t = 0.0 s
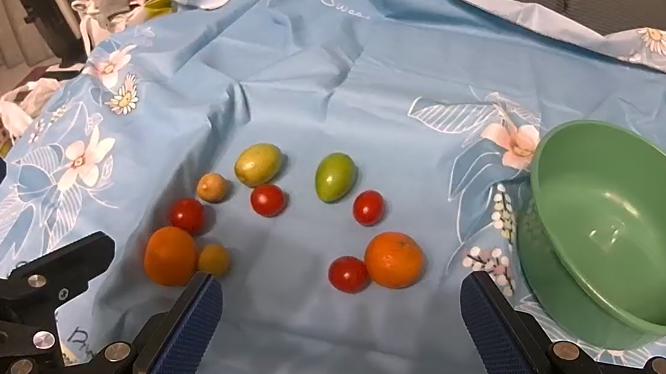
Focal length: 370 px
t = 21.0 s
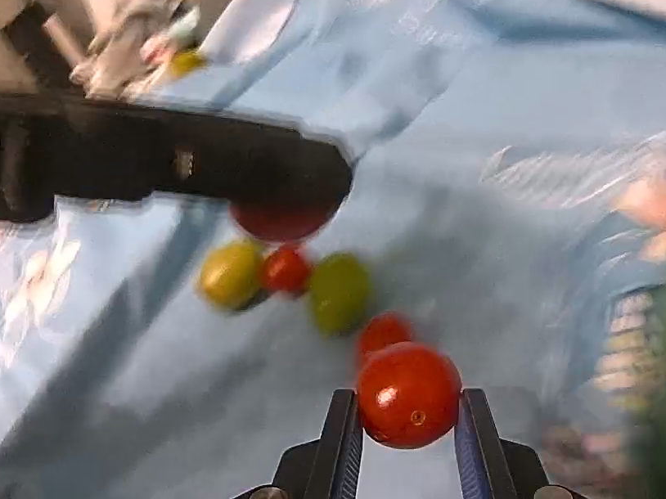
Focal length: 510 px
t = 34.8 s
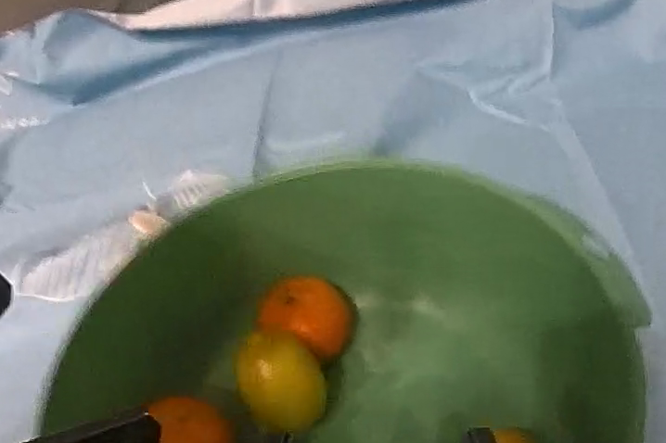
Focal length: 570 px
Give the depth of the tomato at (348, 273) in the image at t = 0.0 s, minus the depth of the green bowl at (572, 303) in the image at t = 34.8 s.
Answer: 6.0 cm
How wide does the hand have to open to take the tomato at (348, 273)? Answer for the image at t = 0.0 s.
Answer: 2.9 cm
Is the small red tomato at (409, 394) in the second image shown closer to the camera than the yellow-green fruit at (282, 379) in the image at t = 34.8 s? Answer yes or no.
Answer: yes
